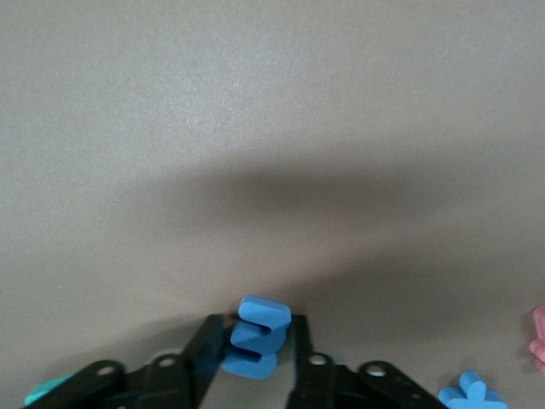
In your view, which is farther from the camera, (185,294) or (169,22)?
(185,294)

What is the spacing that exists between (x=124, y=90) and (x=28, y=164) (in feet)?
0.171

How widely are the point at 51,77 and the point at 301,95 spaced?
0.101 meters

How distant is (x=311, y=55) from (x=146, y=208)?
0.309ft

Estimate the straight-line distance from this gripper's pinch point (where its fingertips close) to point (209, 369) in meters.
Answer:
0.030

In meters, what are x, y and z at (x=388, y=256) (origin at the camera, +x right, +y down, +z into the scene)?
(0.052, 0.022, 0.150)

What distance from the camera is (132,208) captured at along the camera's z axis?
142 millimetres

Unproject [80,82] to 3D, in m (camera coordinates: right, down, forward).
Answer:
(-0.079, -0.051, 0.133)

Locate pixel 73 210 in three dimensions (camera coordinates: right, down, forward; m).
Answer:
(-0.087, 0.001, 0.142)

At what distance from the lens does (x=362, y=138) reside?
0.139 meters

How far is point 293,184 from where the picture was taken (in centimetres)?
14.2

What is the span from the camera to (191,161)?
0.139m

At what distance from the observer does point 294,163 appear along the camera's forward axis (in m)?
0.141

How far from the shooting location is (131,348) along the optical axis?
15.5 cm

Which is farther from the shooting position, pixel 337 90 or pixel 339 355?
pixel 339 355

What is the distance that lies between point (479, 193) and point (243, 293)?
0.374 ft

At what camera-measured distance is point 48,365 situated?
15.5 centimetres

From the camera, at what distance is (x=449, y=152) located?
0.141m

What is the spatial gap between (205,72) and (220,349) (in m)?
0.124

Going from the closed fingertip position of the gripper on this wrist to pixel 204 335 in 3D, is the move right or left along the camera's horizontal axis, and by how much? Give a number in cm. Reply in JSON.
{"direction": "left", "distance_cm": 1.9}

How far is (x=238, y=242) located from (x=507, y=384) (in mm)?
152

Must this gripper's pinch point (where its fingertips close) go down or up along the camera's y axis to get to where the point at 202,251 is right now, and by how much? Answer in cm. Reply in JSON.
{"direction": "up", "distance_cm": 4.3}

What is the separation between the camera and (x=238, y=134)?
5.42 inches

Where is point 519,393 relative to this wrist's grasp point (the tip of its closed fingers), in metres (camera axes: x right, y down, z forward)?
(0.133, 0.031, 0.000)
